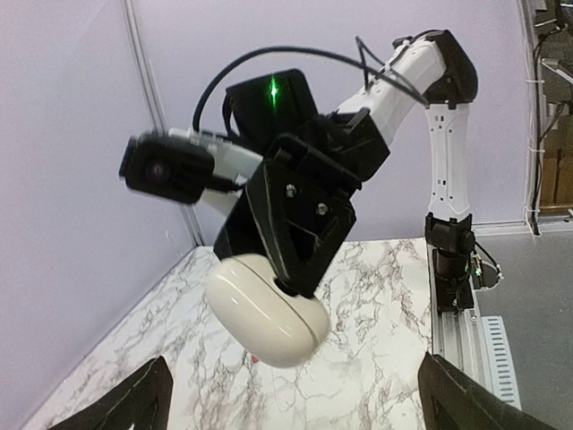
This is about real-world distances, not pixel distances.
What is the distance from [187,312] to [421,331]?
497 millimetres

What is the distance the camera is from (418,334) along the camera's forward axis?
444 mm

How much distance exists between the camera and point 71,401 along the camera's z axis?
423 millimetres

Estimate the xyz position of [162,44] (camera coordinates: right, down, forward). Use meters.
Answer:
(-0.385, -0.524, 0.737)

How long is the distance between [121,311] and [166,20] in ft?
2.722

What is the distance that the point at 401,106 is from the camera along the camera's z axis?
31.4cm

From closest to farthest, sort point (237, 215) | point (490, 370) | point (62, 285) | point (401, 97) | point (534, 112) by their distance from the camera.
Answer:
point (237, 215)
point (401, 97)
point (490, 370)
point (534, 112)
point (62, 285)

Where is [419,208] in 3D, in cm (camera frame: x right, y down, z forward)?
(32.3, -3.2, 72.1)

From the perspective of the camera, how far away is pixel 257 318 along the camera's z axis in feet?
0.346

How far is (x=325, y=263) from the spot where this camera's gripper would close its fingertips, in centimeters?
6.2

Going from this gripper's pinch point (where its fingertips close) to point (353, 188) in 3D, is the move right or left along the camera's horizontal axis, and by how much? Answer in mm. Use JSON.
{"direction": "right", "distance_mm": 40}

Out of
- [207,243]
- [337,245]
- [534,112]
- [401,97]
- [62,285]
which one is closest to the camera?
[337,245]

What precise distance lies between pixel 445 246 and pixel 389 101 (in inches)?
11.65

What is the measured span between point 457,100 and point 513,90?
1.028ft

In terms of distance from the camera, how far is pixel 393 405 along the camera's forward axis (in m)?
0.343

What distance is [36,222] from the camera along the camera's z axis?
50.3cm

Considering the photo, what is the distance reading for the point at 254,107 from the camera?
0.767ft

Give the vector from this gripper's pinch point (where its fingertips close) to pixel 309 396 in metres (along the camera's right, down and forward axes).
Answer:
(0.024, 0.204, 0.300)

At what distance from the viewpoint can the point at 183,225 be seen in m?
0.970

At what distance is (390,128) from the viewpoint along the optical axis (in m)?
0.305

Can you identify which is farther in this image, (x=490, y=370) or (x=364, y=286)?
(x=364, y=286)

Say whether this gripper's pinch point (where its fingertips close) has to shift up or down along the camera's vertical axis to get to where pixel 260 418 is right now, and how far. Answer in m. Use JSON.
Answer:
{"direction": "down", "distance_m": 0.232}

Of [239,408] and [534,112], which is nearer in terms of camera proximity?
[239,408]

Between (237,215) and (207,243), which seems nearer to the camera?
(237,215)

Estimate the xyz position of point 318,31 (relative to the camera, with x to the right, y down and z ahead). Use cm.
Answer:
(6.0, -43.7, 60.5)

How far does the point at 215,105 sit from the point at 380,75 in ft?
1.943

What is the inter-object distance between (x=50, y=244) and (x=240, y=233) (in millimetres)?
621
